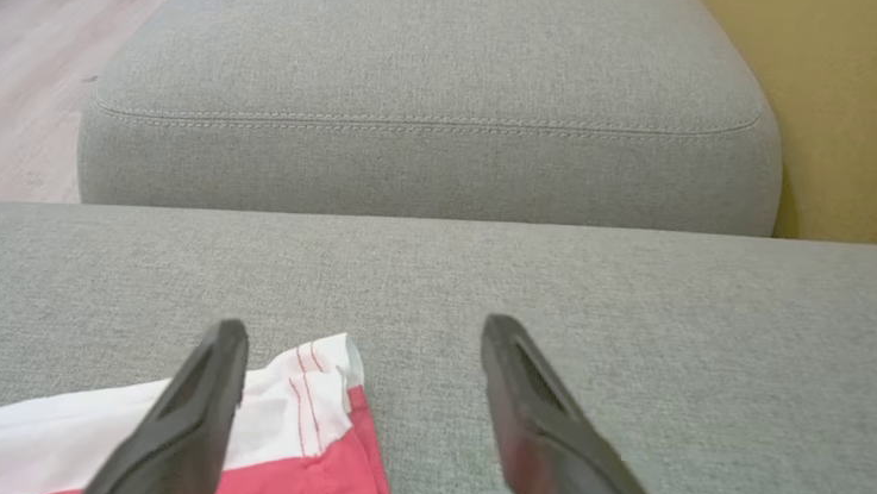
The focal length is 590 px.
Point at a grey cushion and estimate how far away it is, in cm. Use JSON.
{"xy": [436, 52], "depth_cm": 44.1}
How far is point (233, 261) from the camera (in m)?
0.251
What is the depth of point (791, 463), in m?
0.167
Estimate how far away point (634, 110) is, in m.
0.404
